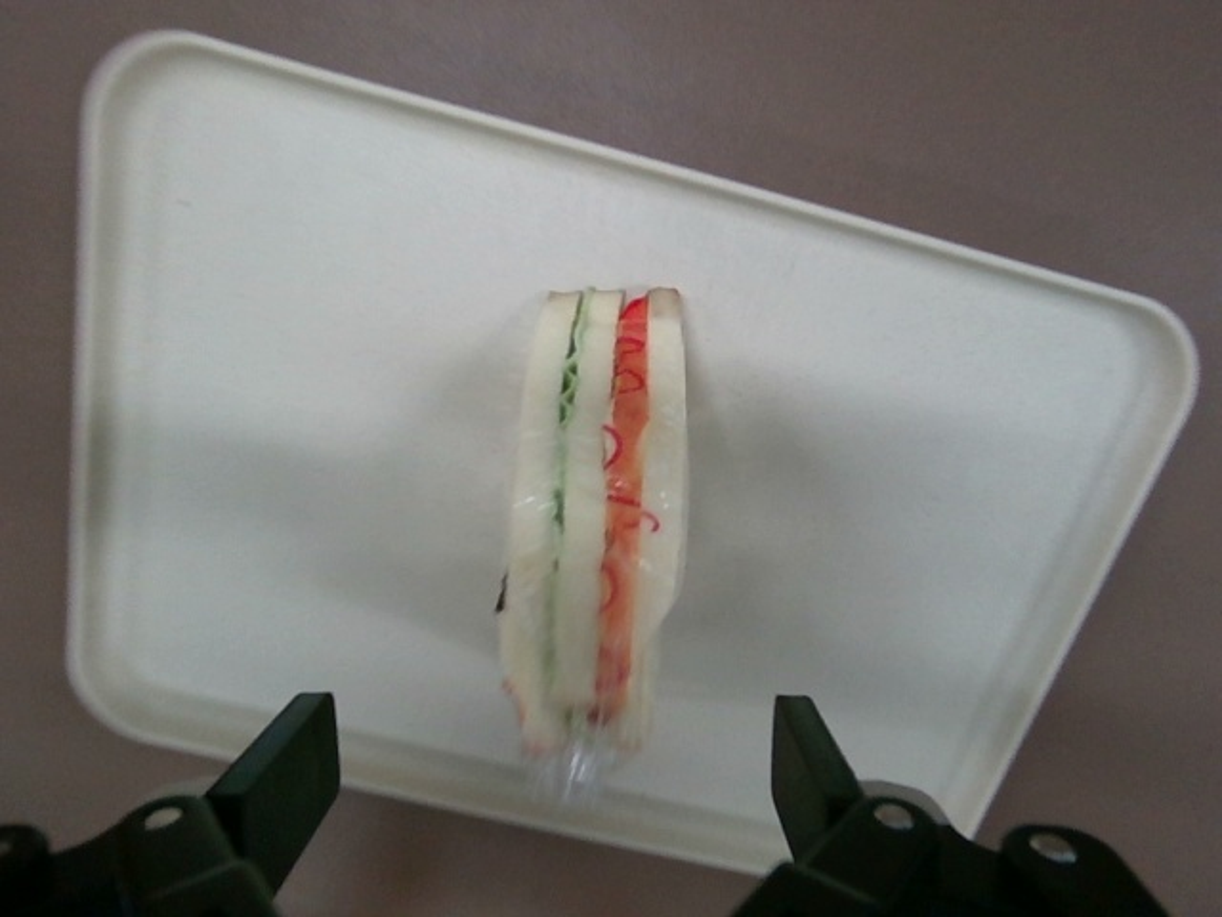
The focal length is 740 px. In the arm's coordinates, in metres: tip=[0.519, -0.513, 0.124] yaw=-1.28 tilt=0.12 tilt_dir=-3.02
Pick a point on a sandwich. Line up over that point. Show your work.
Sandwich: at (594, 518)
Where the gripper would land: (571, 635)
Gap right in the picture ~ 0.006 m
Gap up in the picture ~ 0.026 m
Picture right, in the arm's axes = (cos(yaw), sin(yaw)) = (cos(-1.28), sin(-1.28)) = (0.287, -0.958)
Picture up, in the arm's axes = (-sin(yaw), cos(yaw)) = (0.958, 0.287)
Move = gap right * picture right + gap up * picture up = 0.006 * (0.287, -0.958) + 0.026 * (0.958, 0.287) = (0.027, 0.002) m
New position = tip + move = (0.519, -0.513) + (0.027, 0.002) = (0.546, -0.511) m
Length of the move = sqrt(0.027**2 + 0.002**2) = 0.027 m
Already lined up (within 0.02 m)? 0.027 >= 0.02, so no
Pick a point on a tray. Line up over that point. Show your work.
Tray: at (289, 383)
Where the gripper would land: (571, 635)
Gap right in the picture ~ -0.106 m
Gap up in the picture ~ 0.053 m
Picture right, in the arm's axes = (cos(yaw), sin(yaw)) = (cos(-1.28), sin(-1.28)) = (0.287, -0.958)
Picture up, in the arm's axes = (-sin(yaw), cos(yaw)) = (0.958, 0.287)
Move = gap right * picture right + gap up * picture up = -0.106 * (0.287, -0.958) + 0.053 * (0.958, 0.287) = (0.020, 0.117) m
New position = tip + move = (0.519, -0.513) + (0.020, 0.117) = (0.539, -0.396) m
Length of the move = sqrt(0.020**2 + 0.117**2) = 0.119 m
Already lined up (within 0.02 m)? 0.119 >= 0.02, so no
